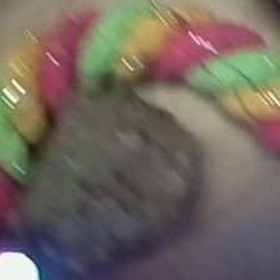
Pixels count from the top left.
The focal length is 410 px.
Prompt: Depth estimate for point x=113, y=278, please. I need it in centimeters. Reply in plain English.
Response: The camera sees point x=113, y=278 at a depth of 9.7 cm.

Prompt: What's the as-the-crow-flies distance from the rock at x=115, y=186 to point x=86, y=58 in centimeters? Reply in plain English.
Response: The actual distance between the rock at x=115, y=186 and point x=86, y=58 is close to 2.8 cm.

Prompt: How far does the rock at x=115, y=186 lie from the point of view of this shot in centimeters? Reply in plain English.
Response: From where the picture was taken, the rock at x=115, y=186 is about 7.9 cm away.

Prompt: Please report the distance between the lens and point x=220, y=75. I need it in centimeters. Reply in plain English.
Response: Point x=220, y=75 appears at a camera distance of 8.5 cm.

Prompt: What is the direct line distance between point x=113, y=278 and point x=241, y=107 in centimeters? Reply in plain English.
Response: The distance separating point x=113, y=278 and point x=241, y=107 is roughly 4.9 cm.

